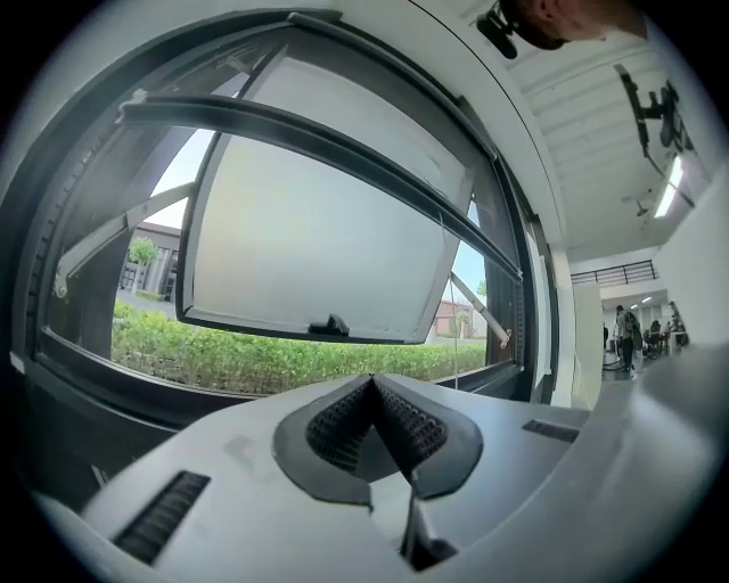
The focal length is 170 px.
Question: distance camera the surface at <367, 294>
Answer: 20.9 inches

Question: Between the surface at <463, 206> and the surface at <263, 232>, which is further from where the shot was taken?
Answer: The surface at <463, 206>

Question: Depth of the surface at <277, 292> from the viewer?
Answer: 16.1 inches

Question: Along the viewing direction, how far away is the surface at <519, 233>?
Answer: 16.9 inches

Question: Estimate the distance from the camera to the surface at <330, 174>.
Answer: 15.4 inches

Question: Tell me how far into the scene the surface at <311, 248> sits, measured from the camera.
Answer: 16.7 inches

